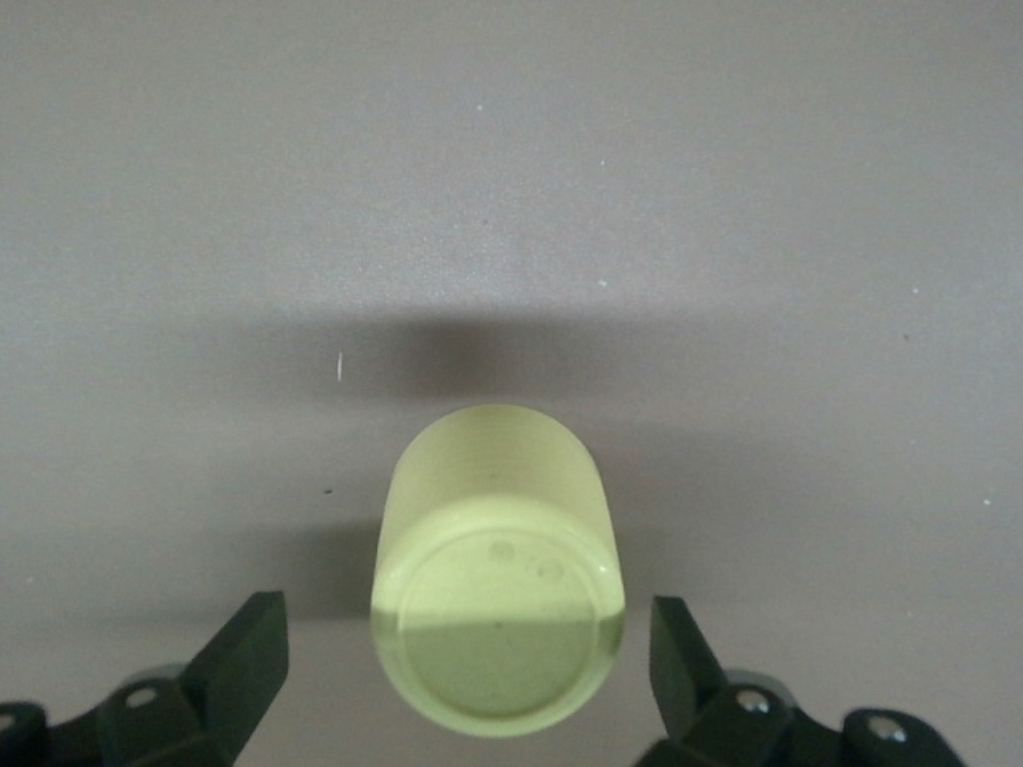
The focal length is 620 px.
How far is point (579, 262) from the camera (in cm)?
20.8
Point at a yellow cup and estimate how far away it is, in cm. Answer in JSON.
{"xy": [499, 598], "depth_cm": 13.3}
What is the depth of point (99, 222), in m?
0.20
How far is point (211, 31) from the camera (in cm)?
19.5
